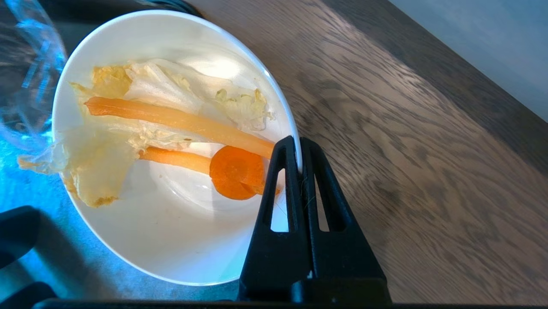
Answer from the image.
<question>Is the spot at [357, 98] less than 1000 mm out from the lens? (Y/N)</question>
<answer>Y</answer>
<question>Tell me the distance from the camera to the spot at [361, 89]. (Unit: millimetres) Roughly is fine. Use a full sentence.</question>
<answer>The distance from the camera to the spot at [361, 89] is 485 mm.</answer>
<question>Compared with the spot at [61, 244], is the spot at [446, 198] farther from the camera? (Y/N)</question>
<answer>N</answer>
<question>Which of these is closer to the viewer: the spot at [442, 90] or the spot at [476, 289]? Use a full sentence.</question>
<answer>Looking at the spot at [442, 90] and the spot at [476, 289], what sits nearer the lens is the spot at [442, 90].</answer>
<question>How far back from the lens is the spot at [366, 173] (millimetres)? Roughly is fine. Use a full sentence.</question>
<answer>Along the camera's viewing axis, the spot at [366, 173] is 530 mm out.</answer>
<question>need distance the spot at [446, 198] to the spot at [361, 89]
(Unit: millimetres) Roughly is fine. Use a full sentence.</question>
<answer>Between the spot at [446, 198] and the spot at [361, 89], the distance is 254 mm.</answer>
